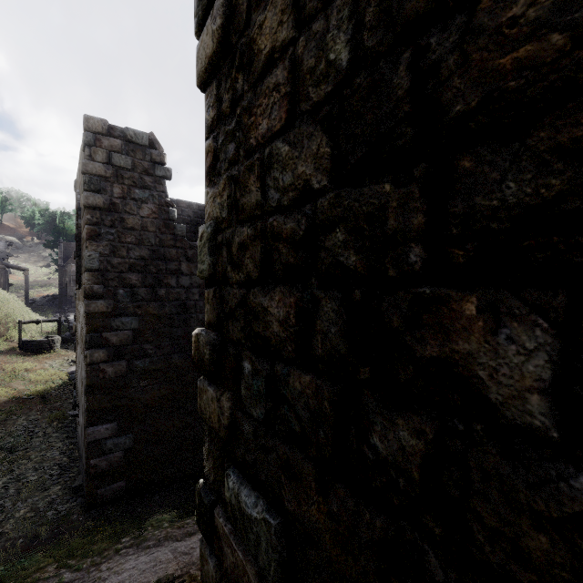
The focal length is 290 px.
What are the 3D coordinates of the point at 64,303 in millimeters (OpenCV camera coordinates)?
(-29774, 1611, 38188)

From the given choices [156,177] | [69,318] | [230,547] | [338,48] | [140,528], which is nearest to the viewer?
[338,48]

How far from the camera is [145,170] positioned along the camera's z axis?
8602mm

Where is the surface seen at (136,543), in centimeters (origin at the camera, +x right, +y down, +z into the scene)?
(-352, 570, 660)

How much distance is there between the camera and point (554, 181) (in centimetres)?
69

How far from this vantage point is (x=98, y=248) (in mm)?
7887

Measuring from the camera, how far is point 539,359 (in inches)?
27.9

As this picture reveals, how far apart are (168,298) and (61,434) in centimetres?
804

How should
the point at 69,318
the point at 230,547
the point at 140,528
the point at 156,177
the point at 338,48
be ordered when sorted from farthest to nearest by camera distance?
1. the point at 69,318
2. the point at 156,177
3. the point at 140,528
4. the point at 230,547
5. the point at 338,48

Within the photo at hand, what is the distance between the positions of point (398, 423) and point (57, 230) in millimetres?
69195

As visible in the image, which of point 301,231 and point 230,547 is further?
point 230,547

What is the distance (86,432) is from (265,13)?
9.67 metres

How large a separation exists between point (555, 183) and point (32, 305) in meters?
51.8

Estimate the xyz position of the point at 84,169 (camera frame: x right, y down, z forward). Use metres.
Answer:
(-5.44, -3.19, 7.66)

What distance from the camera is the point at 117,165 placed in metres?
8.12

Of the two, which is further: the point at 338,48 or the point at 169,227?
the point at 169,227

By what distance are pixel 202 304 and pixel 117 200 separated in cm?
385

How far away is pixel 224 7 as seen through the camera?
2.08m

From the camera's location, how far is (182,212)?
14773mm

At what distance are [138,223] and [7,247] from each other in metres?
43.9

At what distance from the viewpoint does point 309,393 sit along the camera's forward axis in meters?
1.39

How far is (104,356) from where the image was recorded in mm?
7914

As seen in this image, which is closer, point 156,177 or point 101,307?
point 101,307
